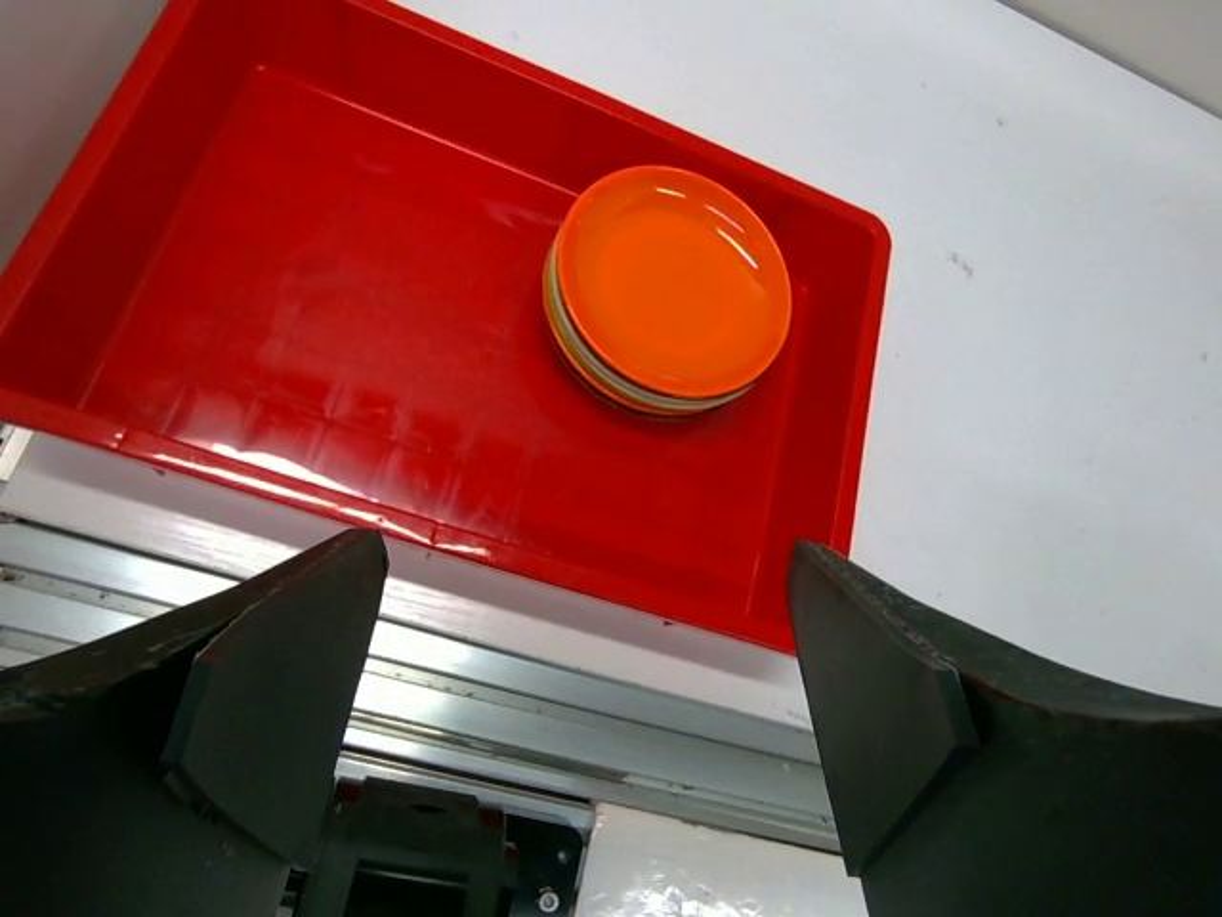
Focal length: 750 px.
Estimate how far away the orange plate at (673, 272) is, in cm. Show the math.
Actual span ~ 14.8 cm
Opposite edges: (584, 192), (762, 370)
Span in the image = sqrt((762 - 584)**2 + (370 - 192)**2) = 252 px
Distance from the camera = focal length * actual span / span in the image = 750 * 14.8 / 252 = 44.0 cm
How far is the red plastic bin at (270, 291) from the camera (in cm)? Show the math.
Actual span ~ 43.3 cm
Opposite edges: (68, 172), (865, 413)
Span in the image = sqrt((865 - 68)**2 + (413 - 172)**2) = 833 px
Distance from the camera = focal length * actual span / span in the image = 750 * 43.3 / 833 = 39.0 cm
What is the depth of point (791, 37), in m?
0.61
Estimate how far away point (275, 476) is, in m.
0.35
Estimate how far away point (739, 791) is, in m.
0.45
